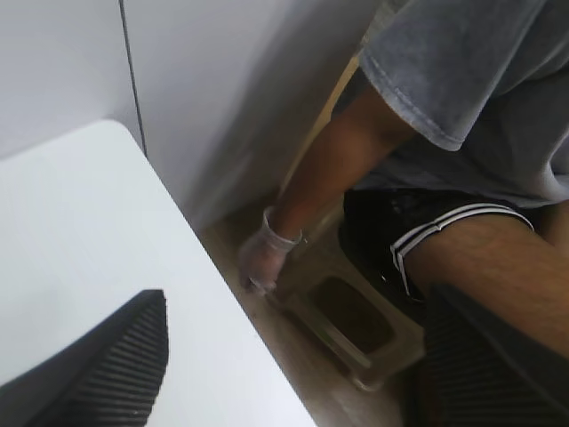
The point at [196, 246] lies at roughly 43.8 centimetres from the camera.
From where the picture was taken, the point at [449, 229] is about 49.9 centimetres away.
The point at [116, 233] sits 42.2 centimetres from the camera.
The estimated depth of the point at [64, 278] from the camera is 39.6 centimetres.
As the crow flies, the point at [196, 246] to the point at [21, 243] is 14.9 centimetres.
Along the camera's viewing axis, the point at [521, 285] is 45.8 centimetres out.
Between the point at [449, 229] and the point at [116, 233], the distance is 34.3 centimetres.
